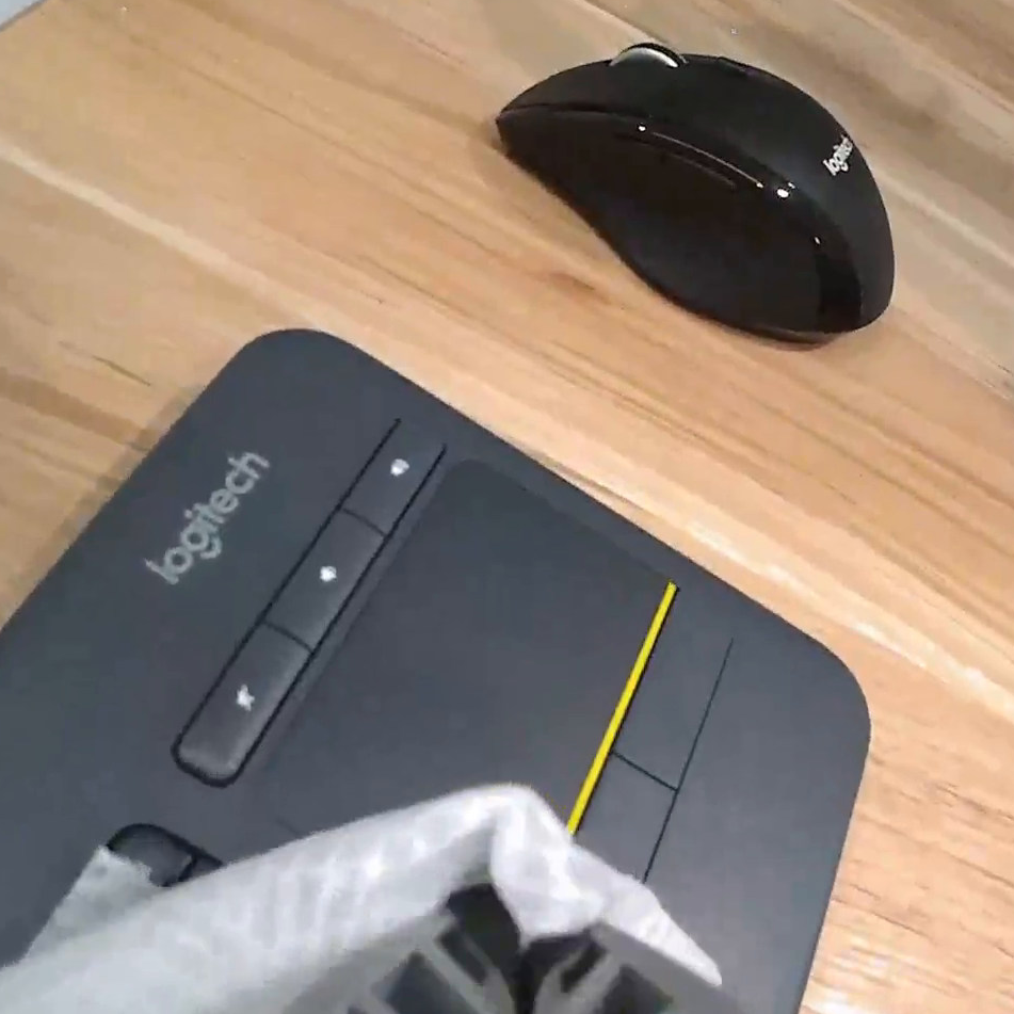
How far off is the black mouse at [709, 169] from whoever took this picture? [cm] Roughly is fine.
Looks like 23 cm.
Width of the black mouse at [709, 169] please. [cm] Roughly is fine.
6 cm, roughly.
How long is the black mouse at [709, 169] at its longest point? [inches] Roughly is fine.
4 in or so.
